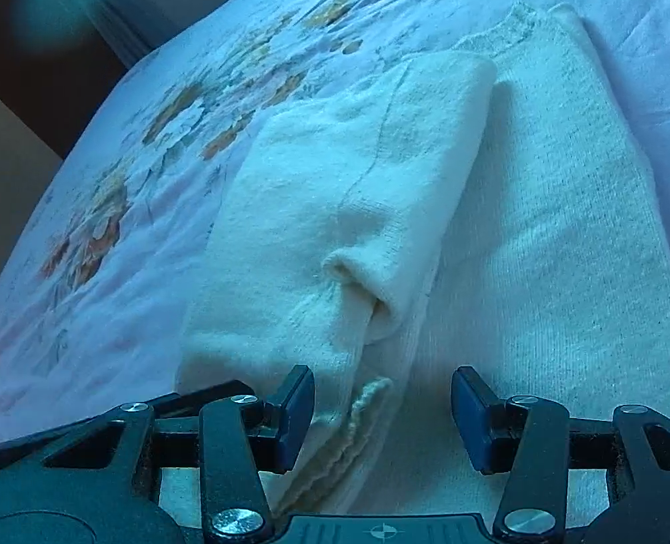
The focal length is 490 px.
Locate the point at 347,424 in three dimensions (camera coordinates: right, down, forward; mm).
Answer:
(3, 47, 149)

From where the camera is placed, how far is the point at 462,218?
204mm

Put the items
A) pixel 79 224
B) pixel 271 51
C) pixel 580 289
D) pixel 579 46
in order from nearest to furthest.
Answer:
pixel 580 289 < pixel 579 46 < pixel 271 51 < pixel 79 224

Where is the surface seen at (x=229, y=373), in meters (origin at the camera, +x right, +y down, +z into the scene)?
(-0.039, 0.038, 0.179)

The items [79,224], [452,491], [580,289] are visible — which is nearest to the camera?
[452,491]

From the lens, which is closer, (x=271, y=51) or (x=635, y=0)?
(x=635, y=0)

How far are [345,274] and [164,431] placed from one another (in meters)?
0.09

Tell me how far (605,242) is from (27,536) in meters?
0.18

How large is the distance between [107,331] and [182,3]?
1802mm

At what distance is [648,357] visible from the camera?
0.424 ft

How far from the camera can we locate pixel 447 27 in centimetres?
32.5

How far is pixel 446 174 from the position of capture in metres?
0.19

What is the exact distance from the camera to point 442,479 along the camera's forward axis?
0.454 feet

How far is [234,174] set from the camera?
384 millimetres

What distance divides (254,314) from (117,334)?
0.746 ft

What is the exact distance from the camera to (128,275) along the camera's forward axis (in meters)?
0.41

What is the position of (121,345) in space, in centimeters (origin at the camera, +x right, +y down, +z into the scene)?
(-15.9, 5.5, 34.5)

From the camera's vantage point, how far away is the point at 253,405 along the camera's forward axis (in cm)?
10.2

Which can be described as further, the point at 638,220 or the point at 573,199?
the point at 573,199

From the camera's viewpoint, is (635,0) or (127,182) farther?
(127,182)

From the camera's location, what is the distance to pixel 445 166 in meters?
0.19

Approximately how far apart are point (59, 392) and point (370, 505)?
344 millimetres

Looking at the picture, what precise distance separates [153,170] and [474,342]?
1.514ft
